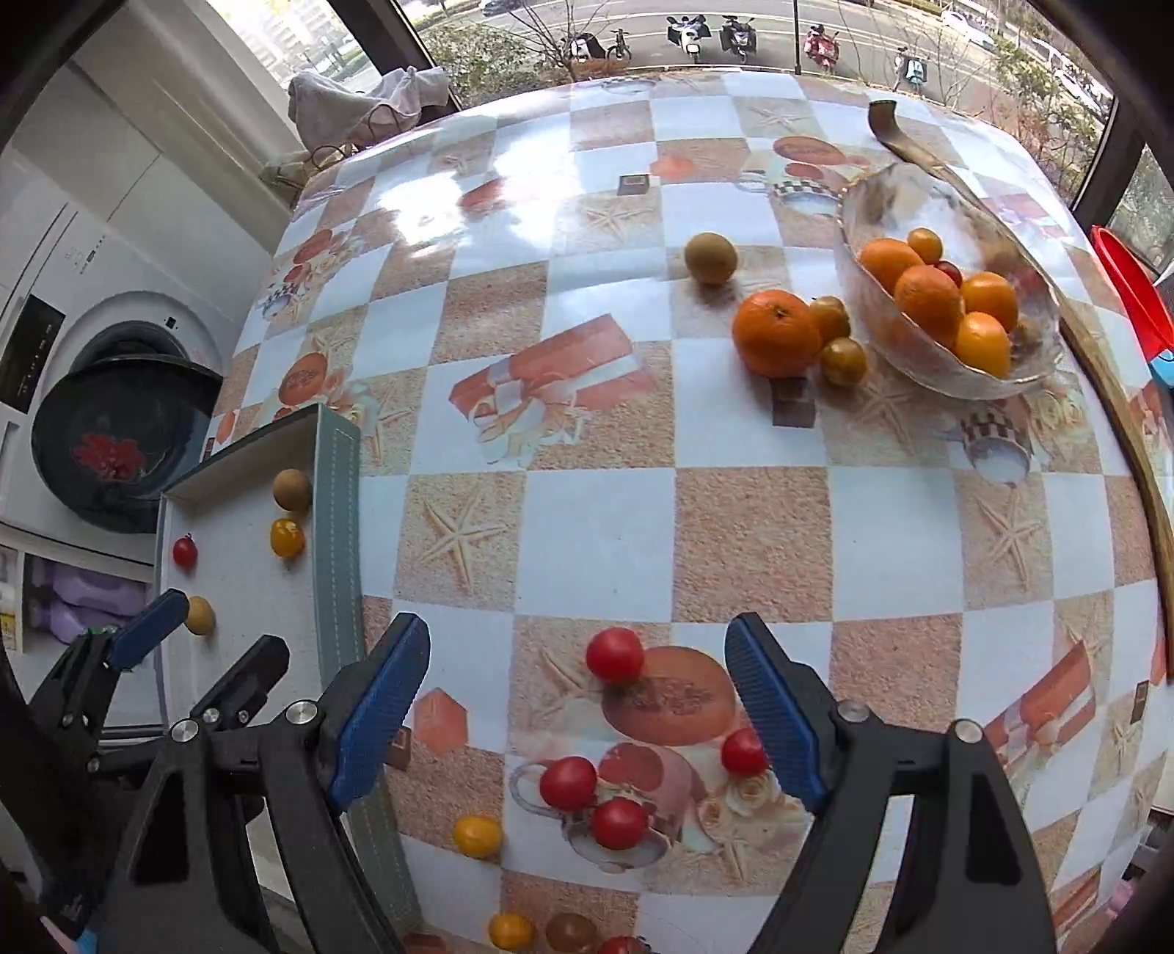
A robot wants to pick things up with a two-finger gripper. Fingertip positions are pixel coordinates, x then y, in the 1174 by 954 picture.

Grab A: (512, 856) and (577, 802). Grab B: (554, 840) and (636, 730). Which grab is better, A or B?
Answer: B

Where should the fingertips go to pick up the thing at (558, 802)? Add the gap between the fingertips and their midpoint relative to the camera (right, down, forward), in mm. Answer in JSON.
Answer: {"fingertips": [[561, 829], [637, 764]], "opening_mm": 46, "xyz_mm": [9, 121, 154]}

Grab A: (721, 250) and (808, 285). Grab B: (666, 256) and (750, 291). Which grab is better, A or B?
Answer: B

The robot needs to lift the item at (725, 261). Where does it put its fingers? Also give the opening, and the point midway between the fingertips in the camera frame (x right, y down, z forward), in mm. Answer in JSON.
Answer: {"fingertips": [[666, 264], [754, 274]], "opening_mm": 45, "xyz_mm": [68, -117, 198]}

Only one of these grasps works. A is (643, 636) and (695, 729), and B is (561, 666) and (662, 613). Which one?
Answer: B

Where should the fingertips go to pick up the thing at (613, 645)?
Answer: [[595, 605], [644, 701]]

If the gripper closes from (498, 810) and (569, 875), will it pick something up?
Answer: No

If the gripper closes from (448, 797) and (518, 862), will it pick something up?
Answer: Yes

